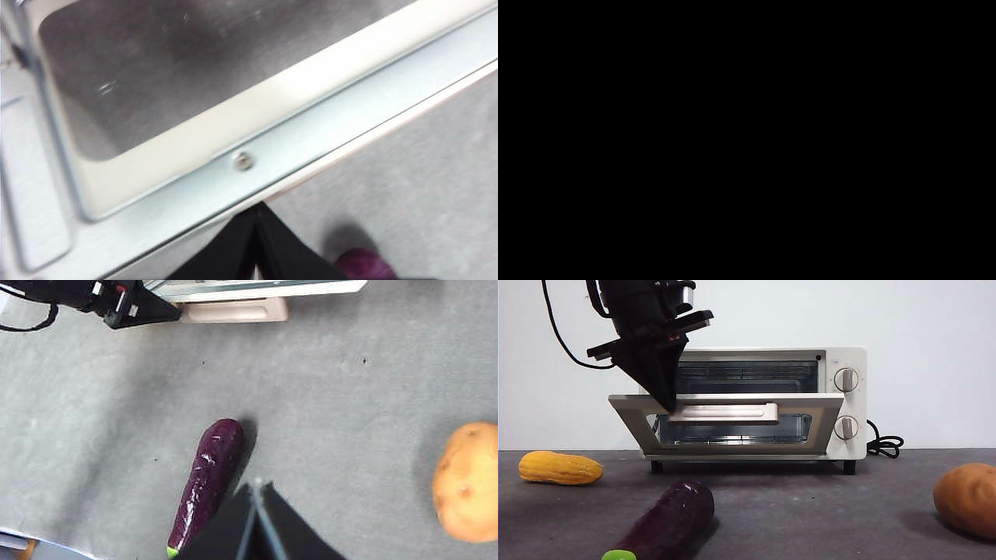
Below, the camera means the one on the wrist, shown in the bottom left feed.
**how much distance between gripper fingers and the potato at (482, 480)
Answer in m.**
0.268

